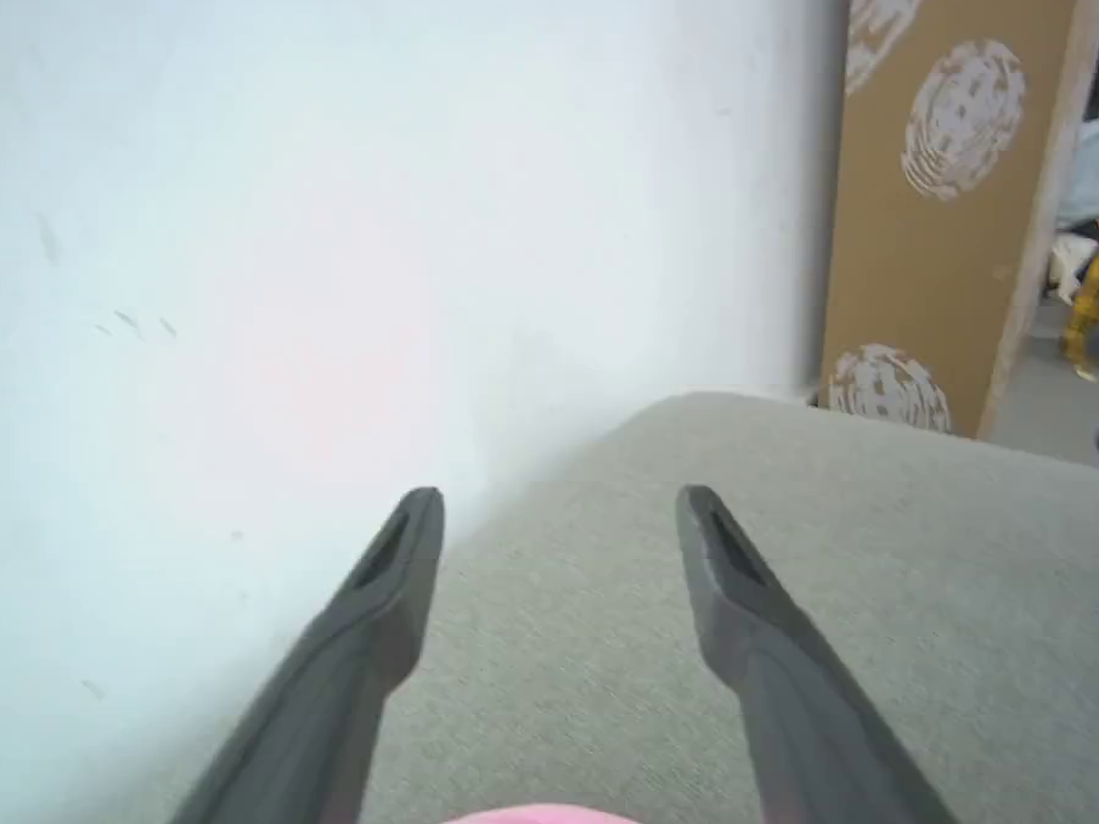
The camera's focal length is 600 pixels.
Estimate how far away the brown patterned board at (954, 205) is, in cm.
79.7
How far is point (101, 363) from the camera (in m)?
0.344
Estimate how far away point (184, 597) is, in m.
0.416
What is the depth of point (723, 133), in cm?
73.1
